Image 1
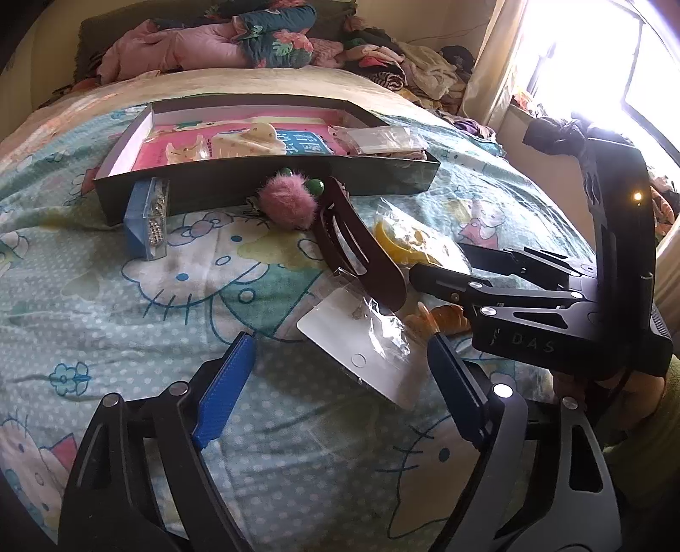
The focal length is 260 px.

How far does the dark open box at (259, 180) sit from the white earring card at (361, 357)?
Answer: My estimate is 13.2 centimeters.
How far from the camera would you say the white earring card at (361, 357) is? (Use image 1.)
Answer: I'd say 10.8 centimeters.
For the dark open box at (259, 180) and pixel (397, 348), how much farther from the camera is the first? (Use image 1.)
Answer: By about 5.0 centimeters.
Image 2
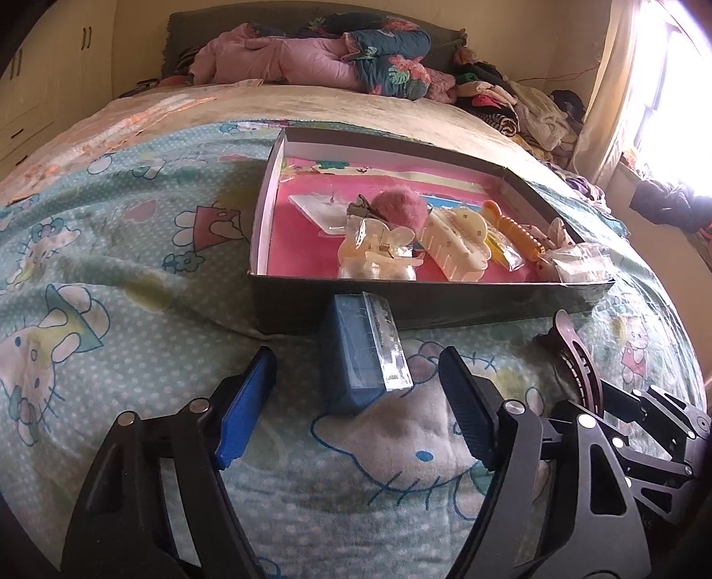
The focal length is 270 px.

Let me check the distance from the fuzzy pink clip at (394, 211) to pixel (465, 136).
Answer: ~61.6 centimeters
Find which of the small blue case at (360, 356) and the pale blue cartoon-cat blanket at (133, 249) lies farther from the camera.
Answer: It would be the pale blue cartoon-cat blanket.
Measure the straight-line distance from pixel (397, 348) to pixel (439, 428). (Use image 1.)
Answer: About 4.6 centimeters, straight-line.
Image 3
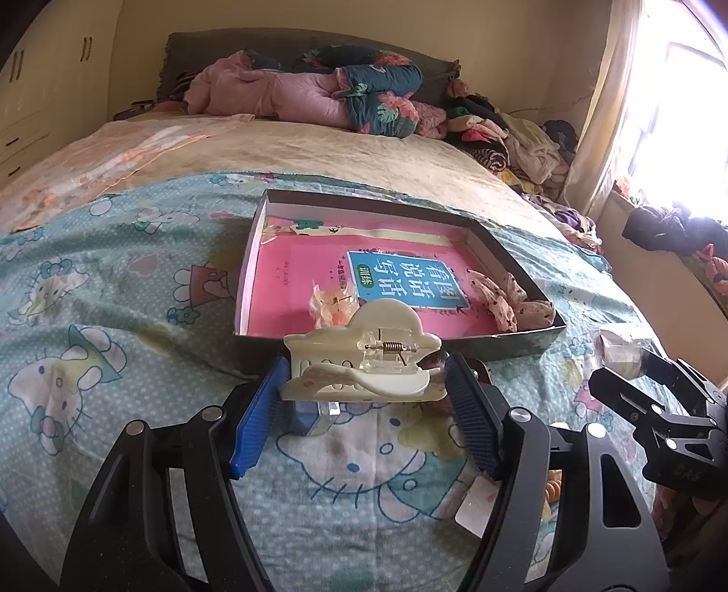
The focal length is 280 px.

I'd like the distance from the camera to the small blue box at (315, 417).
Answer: Roughly 13.4 centimeters.
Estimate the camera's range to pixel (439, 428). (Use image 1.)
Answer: I'd estimate 10.2 centimeters.
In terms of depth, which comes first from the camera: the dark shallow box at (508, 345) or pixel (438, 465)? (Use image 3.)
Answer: Pretty sure it's pixel (438, 465).
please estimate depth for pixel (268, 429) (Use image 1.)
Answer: It's 8.8 centimeters away.
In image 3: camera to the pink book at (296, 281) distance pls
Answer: About 25.2 centimeters.
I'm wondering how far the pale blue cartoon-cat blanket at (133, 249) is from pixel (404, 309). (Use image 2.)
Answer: They're about 18.2 centimeters apart.
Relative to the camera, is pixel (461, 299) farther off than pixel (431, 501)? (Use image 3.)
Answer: yep
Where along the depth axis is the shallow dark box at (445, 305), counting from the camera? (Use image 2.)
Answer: 12.8 centimeters, roughly.
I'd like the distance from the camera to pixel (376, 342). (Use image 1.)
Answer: I'd estimate 11.5 centimeters.
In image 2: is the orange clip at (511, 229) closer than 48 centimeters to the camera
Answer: yep
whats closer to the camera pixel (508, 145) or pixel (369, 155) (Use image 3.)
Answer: It looks like pixel (369, 155) is nearer.
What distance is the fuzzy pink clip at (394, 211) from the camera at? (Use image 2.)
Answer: Close to 16.4 centimeters.
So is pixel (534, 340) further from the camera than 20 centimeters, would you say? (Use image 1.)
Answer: nope
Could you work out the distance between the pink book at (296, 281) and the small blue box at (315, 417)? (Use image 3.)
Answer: That's roughly 14.5 centimeters.
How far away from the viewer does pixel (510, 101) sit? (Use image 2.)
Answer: I'd say 117.6 centimeters.
